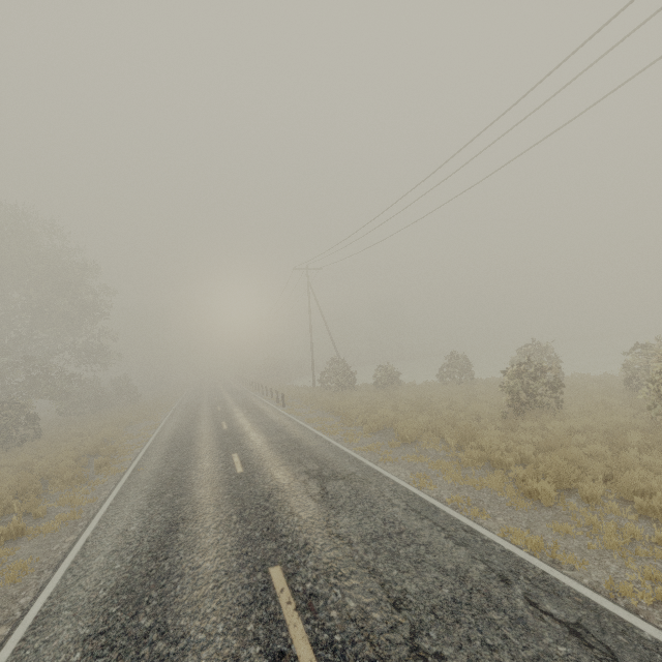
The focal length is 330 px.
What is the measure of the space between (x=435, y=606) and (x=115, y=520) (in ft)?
25.3

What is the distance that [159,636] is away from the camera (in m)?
4.34

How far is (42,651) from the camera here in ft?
14.5

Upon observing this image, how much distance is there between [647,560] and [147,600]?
25.1 feet

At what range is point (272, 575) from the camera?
5242 mm

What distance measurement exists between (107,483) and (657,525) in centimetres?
1484

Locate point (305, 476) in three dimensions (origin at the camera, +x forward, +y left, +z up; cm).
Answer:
(934, 71, -410)

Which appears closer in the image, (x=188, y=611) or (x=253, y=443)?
(x=188, y=611)

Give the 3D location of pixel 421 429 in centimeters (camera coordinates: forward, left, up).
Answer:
(1370, -375, -409)

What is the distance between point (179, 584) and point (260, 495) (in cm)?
307

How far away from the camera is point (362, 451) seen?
1170 centimetres

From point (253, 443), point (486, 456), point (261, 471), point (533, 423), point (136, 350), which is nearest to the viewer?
point (486, 456)

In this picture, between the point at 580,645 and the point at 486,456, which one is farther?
the point at 486,456

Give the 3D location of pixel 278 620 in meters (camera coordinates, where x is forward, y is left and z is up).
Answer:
(4.35, 0.69, -3.80)

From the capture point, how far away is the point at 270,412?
21047 millimetres

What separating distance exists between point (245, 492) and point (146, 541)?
238 cm

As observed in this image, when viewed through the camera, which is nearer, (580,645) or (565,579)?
(580,645)

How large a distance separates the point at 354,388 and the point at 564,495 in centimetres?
2037

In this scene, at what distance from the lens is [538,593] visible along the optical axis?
4.41 m

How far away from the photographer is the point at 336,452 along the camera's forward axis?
1139cm

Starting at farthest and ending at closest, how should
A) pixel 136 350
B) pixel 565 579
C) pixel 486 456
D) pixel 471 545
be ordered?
pixel 136 350 → pixel 486 456 → pixel 471 545 → pixel 565 579

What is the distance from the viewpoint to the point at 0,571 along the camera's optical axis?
21.7ft
